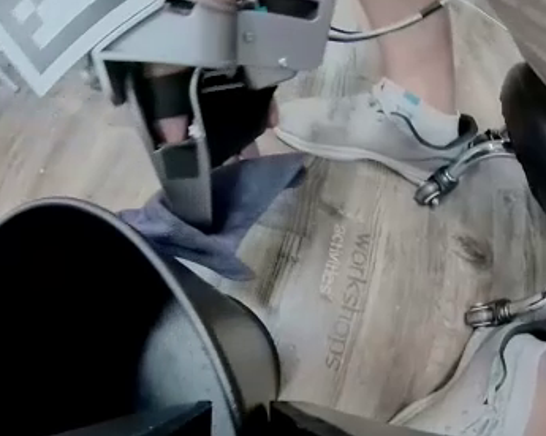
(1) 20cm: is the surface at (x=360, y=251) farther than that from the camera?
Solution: Yes
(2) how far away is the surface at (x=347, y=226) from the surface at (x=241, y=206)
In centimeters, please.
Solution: They're about 20.8cm apart.
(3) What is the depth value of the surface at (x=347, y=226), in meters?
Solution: 0.349m.
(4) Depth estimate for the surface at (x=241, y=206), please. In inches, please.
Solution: Around 7.5in.
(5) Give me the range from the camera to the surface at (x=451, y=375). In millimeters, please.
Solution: 241mm from the camera.
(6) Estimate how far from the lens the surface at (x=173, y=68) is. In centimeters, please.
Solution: The depth is 9.9cm.
